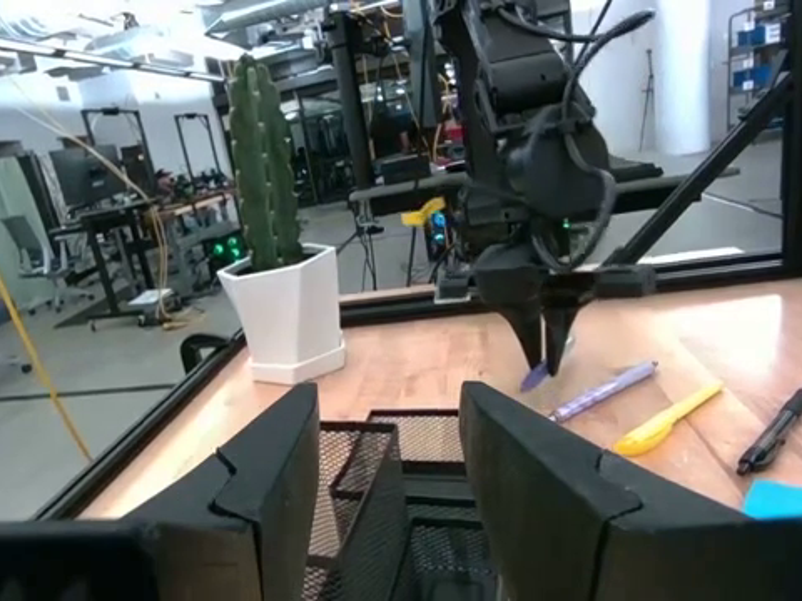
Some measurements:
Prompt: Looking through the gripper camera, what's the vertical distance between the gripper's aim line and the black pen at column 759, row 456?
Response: 0.161 meters down

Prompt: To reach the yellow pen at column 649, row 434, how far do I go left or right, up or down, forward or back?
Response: 0.227 meters right, then 0.175 meters down, then 0.253 meters forward

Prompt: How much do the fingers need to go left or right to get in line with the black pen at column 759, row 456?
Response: 0.272 meters right

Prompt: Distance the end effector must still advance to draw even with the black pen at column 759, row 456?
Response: 0.206 meters

